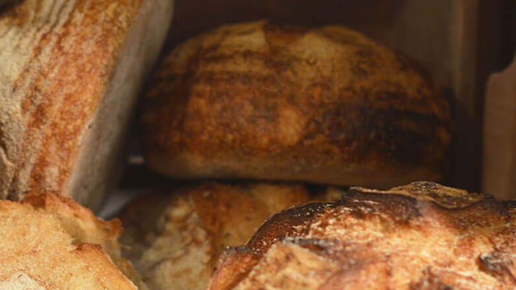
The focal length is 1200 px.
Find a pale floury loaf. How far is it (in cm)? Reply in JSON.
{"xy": [63, 78], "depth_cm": 87.1}
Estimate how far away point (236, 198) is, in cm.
94.5
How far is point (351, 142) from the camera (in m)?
0.925
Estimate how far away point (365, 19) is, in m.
1.120
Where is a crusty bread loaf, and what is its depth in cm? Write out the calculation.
Location: (292, 108)
Endpoints: (145, 100), (450, 121)
Span in pixels = √((450 - 145)² + (121 - 100)²) = 306 px
True span ≈ 23.9 cm
Depth = focal length · true span / span in pixels = 1200 · 23.9 / 306 = 93.7 cm
